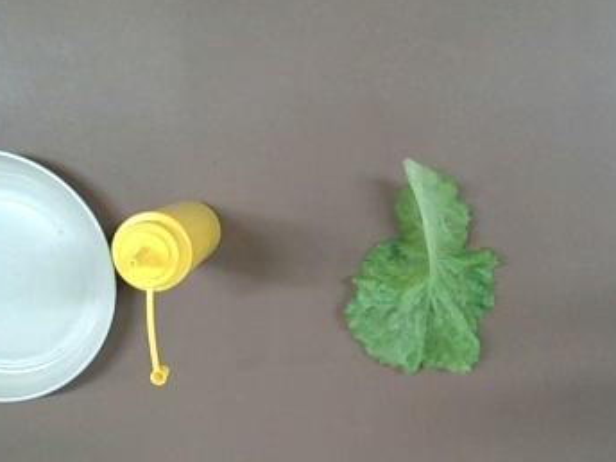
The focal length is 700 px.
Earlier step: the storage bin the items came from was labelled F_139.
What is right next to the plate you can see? A yellow squeeze bottle.
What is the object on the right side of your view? It is a green leaf of lettuce.
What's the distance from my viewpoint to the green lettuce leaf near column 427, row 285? ~52.8 centimeters
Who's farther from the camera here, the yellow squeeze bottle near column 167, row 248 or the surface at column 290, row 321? the surface at column 290, row 321
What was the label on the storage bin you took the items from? The storage bin was labelled F_139.
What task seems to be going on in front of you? It looks like food is being prepared or set out on a table.
